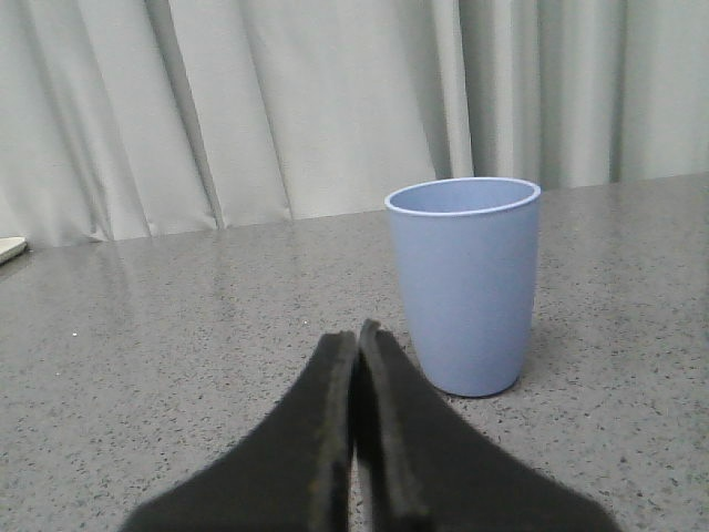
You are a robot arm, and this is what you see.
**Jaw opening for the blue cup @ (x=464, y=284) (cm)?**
6.8 centimetres

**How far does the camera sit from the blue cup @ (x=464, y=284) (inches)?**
10.1 inches

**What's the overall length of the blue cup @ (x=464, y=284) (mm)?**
122 millimetres

